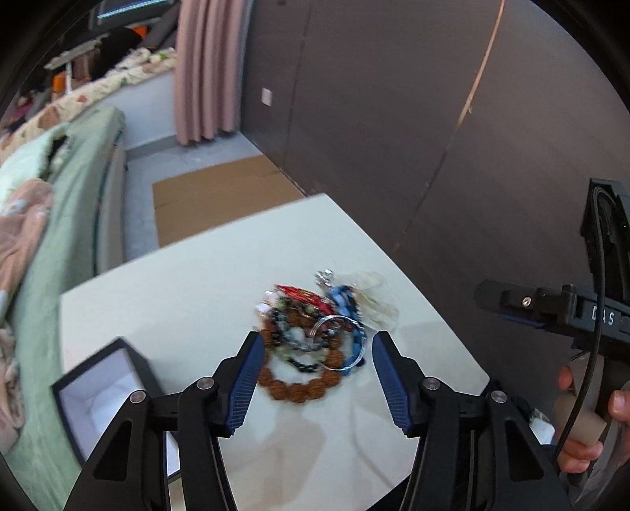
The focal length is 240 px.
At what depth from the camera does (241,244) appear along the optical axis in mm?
296

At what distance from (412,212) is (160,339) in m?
0.677

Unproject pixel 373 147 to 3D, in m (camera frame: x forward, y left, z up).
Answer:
(0.674, -0.176, 0.397)

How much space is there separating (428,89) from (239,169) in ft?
3.416

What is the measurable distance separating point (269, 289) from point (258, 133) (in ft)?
4.488

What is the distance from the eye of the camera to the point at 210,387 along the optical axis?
0.069m

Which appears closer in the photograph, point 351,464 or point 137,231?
point 351,464

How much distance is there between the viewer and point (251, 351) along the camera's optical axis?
94 mm

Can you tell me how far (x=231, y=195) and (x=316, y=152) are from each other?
0.438 m

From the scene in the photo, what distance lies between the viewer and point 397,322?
262 millimetres

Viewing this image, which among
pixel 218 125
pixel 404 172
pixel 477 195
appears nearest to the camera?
pixel 477 195

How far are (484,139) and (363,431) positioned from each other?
1.949 ft

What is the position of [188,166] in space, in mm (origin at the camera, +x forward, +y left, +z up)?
(1165, 748, 622)

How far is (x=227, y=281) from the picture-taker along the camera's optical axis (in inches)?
10.35

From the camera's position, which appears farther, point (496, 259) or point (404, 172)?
point (404, 172)

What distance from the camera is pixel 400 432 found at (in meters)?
0.189

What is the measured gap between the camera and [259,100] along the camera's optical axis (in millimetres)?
1116

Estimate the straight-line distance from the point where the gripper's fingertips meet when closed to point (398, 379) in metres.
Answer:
0.064

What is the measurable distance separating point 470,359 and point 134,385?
0.373 meters

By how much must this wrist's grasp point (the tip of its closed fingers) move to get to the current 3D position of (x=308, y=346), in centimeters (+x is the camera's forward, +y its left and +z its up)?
(8.5, 0.7, -3.2)

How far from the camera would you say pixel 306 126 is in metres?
0.894

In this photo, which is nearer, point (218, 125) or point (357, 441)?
point (357, 441)

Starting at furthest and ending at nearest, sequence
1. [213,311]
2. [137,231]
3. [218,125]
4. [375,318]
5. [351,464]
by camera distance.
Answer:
[218,125] → [137,231] → [375,318] → [213,311] → [351,464]

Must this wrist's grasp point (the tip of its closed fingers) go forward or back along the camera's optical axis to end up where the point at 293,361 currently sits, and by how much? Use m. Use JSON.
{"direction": "forward", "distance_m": 0.086}

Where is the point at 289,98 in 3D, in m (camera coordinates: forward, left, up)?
(0.899, 0.126, 0.806)

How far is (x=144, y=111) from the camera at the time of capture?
0.968 m

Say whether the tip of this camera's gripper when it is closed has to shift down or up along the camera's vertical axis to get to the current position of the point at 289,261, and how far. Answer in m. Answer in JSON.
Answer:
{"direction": "up", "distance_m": 0.050}
